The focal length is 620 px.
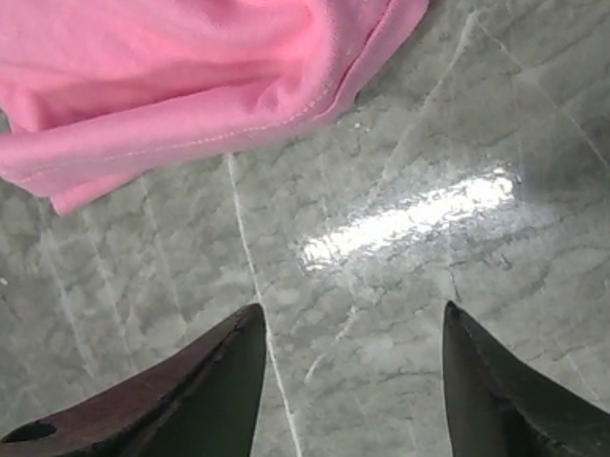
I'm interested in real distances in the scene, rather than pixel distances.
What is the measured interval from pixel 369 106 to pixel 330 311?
3.06 inches

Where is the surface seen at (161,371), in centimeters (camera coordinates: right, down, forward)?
(-2.4, 2.4, 10.6)

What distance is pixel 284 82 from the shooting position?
0.16 metres

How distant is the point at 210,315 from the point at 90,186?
66 mm

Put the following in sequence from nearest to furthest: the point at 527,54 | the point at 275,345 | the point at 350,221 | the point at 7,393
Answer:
the point at 527,54 < the point at 350,221 < the point at 275,345 < the point at 7,393

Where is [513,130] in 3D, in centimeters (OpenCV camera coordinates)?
(5.7, -2.7, 16.6)

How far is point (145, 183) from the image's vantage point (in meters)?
0.23

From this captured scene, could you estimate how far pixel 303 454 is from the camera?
0.868 feet

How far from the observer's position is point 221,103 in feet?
0.55

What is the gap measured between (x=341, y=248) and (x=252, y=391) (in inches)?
3.22

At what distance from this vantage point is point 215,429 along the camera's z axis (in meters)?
0.10

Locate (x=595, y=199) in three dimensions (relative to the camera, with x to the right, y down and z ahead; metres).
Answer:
(0.080, -0.008, 0.164)

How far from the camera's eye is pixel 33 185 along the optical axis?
22.8 centimetres

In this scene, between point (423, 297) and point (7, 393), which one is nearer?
point (423, 297)

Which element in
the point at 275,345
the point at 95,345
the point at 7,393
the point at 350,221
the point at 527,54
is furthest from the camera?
the point at 7,393

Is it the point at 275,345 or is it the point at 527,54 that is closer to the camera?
the point at 527,54

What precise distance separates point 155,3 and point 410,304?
119mm

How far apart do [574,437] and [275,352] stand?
0.18 metres

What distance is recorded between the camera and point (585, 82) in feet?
0.50

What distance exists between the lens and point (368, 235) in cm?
20.2

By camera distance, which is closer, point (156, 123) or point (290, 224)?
point (156, 123)

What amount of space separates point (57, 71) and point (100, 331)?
0.13 m

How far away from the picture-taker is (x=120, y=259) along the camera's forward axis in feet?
0.85
